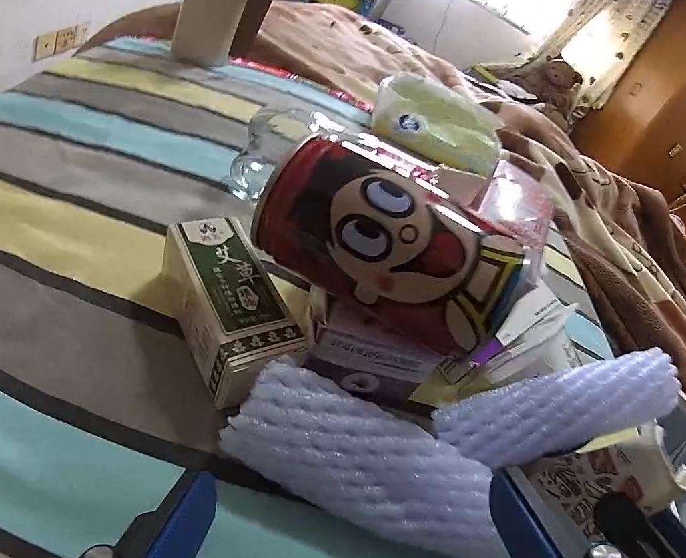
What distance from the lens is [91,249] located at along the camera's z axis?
0.537 ft

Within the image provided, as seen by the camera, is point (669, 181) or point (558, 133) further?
point (669, 181)

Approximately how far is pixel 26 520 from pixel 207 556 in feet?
0.202

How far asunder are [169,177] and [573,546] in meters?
0.246

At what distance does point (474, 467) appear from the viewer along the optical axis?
0.399ft

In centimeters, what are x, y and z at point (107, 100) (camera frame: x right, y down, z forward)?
(-18.1, -14.9, 26.3)

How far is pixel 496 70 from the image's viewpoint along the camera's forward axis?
2171 millimetres

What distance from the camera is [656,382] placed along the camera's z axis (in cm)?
13.0

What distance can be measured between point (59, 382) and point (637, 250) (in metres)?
1.125

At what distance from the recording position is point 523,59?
210.4cm

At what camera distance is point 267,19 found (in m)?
0.663

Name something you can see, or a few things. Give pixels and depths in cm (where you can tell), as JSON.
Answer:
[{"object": "mug", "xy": [219, 6]}, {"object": "lilac foam sleeve", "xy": [360, 466], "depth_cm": 11.5}, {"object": "green box", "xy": [233, 293], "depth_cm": 14.0}, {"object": "tissue pack", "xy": [440, 126], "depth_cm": 39.7}, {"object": "red cartoon can", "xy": [380, 233], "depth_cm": 12.0}]

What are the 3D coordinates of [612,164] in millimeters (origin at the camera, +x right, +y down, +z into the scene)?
(1390, -679, 1781)

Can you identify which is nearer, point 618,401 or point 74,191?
point 618,401

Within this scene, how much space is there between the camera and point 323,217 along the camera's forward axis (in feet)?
0.401

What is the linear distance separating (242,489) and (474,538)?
0.267 feet

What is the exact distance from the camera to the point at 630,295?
55.9 cm

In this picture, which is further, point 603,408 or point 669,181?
point 669,181
